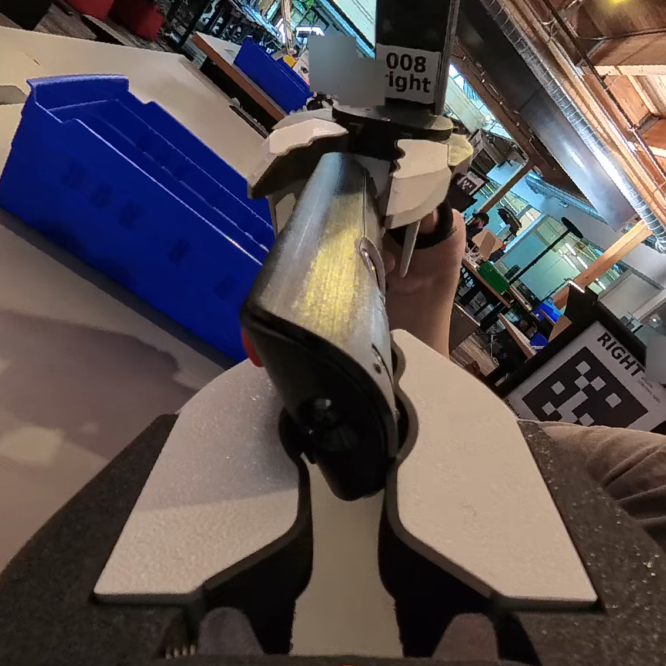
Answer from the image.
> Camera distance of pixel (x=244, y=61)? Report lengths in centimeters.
Approximately 186.6 centimeters.
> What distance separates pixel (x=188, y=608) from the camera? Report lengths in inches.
About 2.4 inches.
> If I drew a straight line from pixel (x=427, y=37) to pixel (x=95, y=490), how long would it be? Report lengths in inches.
roughly 11.5 inches
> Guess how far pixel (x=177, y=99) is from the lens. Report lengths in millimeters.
1201 millimeters or so.
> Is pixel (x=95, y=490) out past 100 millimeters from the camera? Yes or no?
No
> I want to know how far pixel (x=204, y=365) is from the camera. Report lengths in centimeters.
It's 43.6 centimeters away.
